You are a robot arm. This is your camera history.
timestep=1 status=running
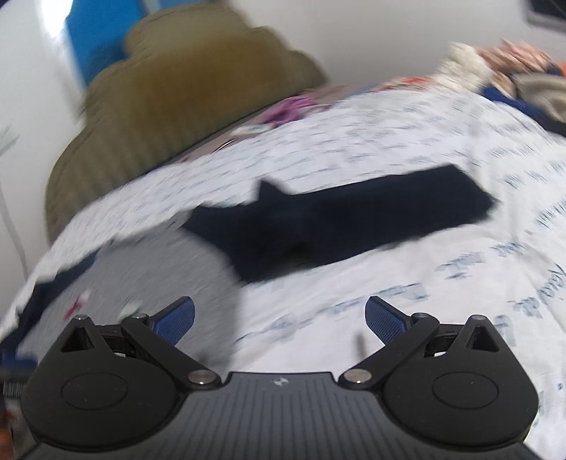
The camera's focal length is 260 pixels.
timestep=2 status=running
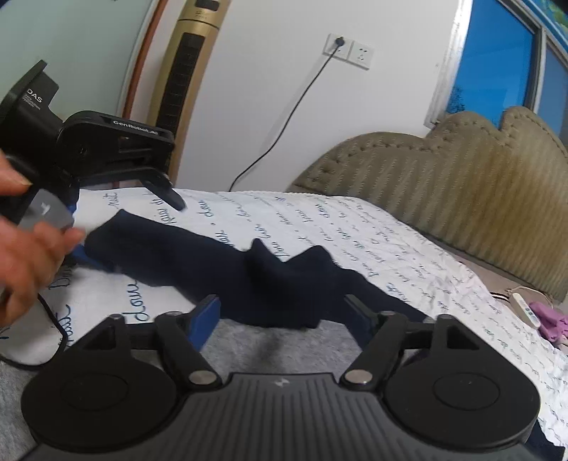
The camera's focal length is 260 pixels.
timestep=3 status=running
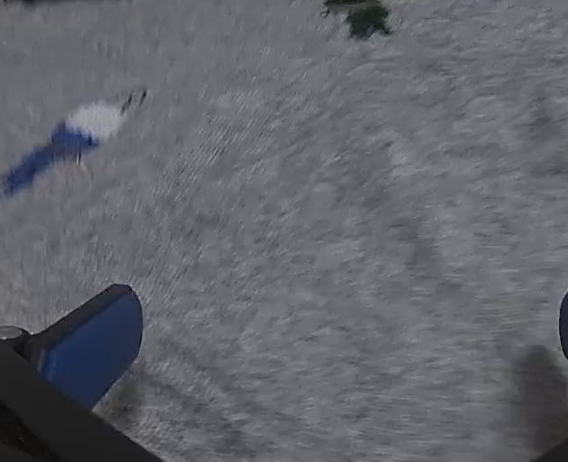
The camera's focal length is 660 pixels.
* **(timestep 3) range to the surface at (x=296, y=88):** 0.275 metres
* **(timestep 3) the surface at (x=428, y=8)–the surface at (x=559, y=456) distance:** 0.273 metres
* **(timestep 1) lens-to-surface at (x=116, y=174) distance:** 0.969 metres
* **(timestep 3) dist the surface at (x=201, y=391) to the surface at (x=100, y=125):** 0.149 metres
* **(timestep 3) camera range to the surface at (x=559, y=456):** 0.063 metres
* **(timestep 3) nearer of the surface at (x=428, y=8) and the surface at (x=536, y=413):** The surface at (x=536, y=413)
